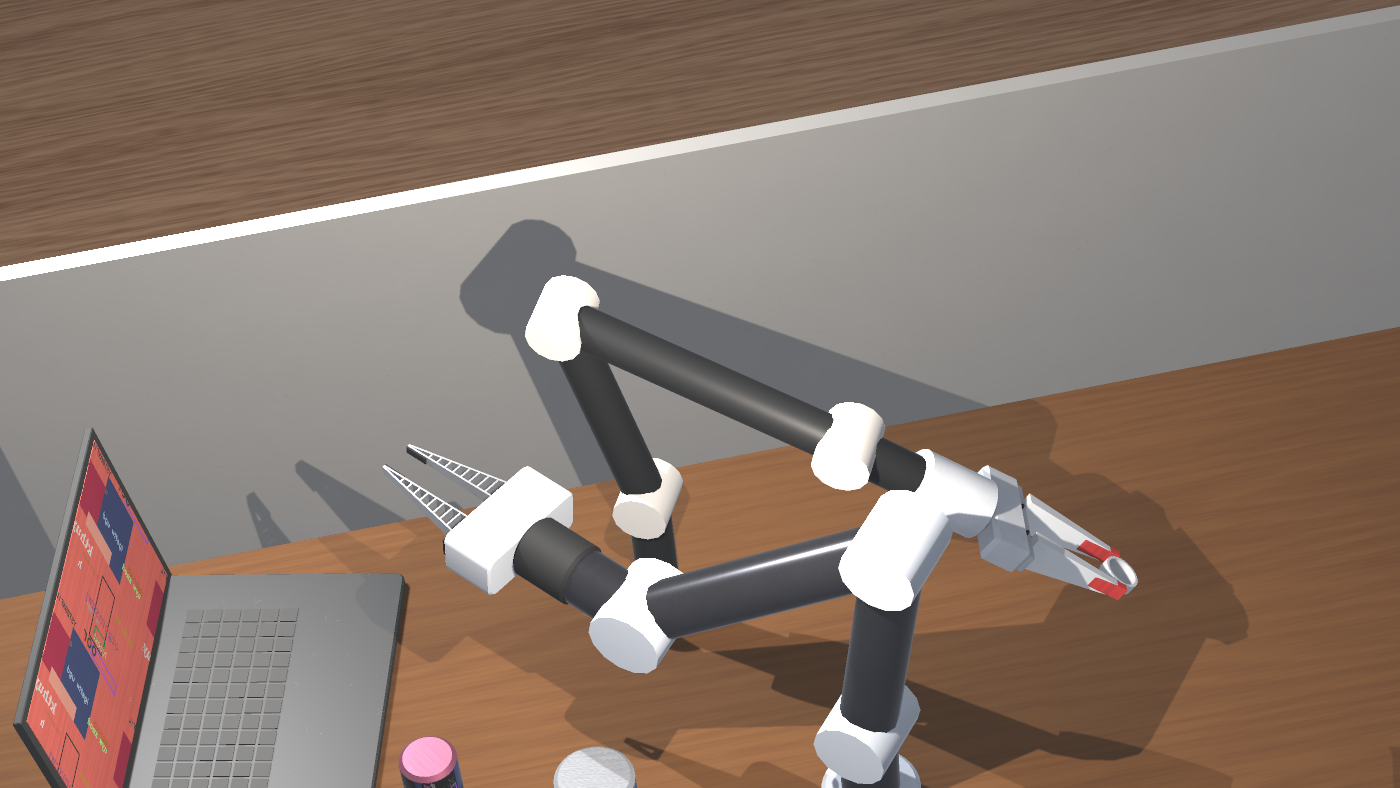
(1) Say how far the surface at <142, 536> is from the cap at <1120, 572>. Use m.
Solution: 0.96
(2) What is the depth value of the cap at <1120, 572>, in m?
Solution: 3.09
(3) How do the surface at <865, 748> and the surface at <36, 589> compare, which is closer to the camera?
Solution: surface at <865, 748>
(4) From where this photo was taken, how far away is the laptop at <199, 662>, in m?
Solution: 3.30
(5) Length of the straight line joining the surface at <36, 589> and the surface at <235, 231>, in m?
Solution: 0.53
